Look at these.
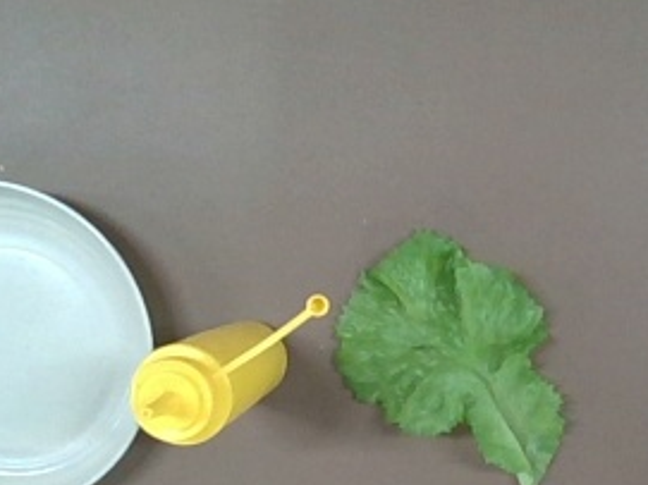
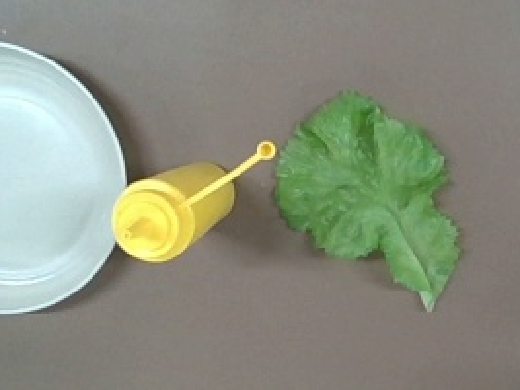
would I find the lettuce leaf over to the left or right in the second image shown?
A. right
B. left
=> A.
